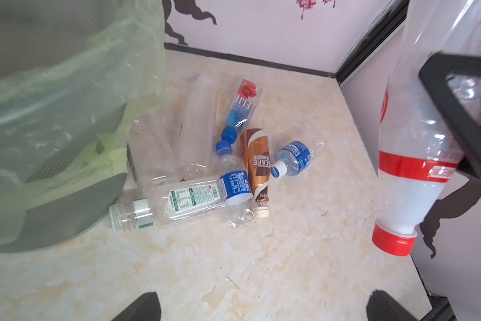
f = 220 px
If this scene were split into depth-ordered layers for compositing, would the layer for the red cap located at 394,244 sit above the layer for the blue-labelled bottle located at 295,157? yes
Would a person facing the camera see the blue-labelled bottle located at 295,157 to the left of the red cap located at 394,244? no
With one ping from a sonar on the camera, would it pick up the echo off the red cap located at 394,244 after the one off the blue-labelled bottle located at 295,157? no
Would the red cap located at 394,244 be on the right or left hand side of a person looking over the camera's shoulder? right
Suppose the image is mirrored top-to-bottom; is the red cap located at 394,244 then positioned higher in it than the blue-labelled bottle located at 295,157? yes
